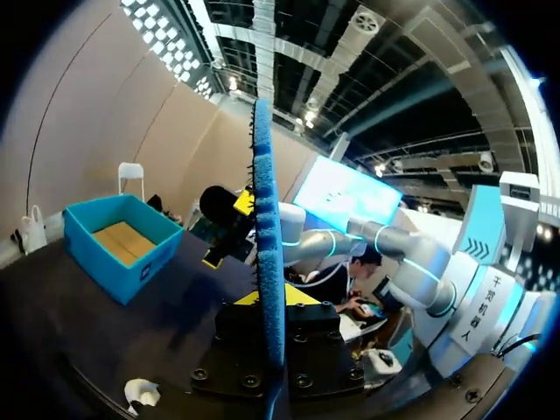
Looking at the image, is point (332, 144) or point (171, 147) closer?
point (171, 147)

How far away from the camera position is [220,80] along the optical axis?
590.0 cm

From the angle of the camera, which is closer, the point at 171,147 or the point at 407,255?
the point at 407,255

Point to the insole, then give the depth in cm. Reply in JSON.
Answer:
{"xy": [267, 237], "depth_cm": 6.2}

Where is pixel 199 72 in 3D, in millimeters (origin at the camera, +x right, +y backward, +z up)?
(-3045, -5071, 5477)

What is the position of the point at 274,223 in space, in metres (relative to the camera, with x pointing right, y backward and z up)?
(-0.001, -0.063, -0.003)

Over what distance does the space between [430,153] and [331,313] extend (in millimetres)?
7045

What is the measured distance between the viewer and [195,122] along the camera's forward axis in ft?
7.200

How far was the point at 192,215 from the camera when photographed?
1.763m

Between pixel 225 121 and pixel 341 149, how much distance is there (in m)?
5.458

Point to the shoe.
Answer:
[141, 395]

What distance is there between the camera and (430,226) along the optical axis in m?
2.541

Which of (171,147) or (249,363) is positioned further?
(171,147)

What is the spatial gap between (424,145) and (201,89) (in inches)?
331.82

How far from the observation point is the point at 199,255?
0.806 metres

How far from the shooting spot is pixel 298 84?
5.203 m

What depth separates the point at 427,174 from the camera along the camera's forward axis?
5.138 meters

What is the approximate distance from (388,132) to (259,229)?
684.7cm

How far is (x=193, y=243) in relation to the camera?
0.874m
